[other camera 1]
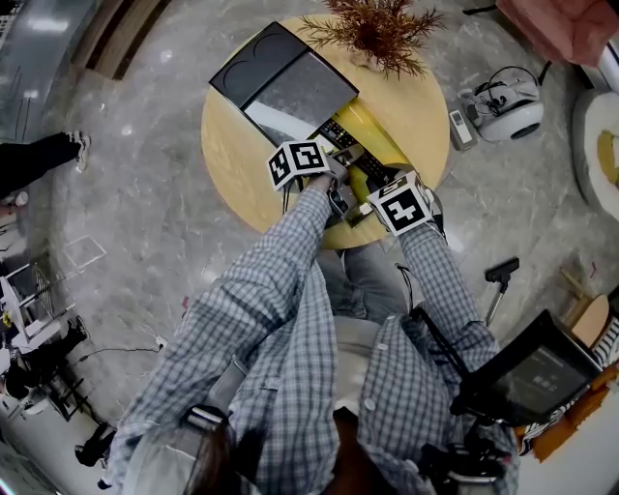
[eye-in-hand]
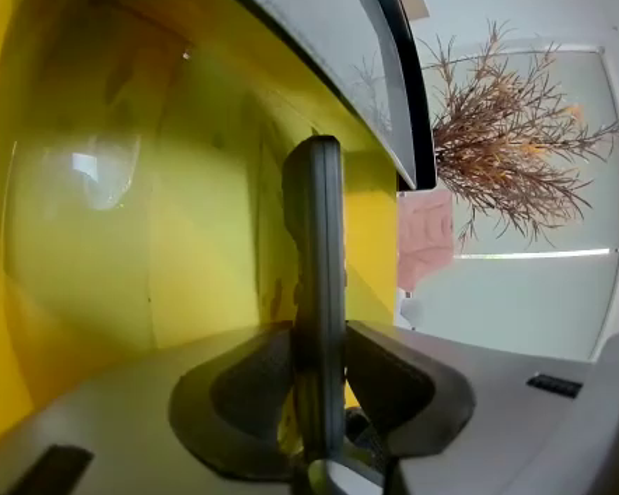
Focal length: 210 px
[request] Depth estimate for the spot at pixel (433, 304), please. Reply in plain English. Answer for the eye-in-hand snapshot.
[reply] 190 centimeters or so.
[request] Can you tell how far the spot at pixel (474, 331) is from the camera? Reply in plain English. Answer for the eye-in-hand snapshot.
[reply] Estimated at 172 centimeters.
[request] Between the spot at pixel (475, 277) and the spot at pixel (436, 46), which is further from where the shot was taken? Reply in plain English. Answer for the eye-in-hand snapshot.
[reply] That would be the spot at pixel (475, 277).
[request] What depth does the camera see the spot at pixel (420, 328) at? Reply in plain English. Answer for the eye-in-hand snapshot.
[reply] Roughly 204 centimeters.
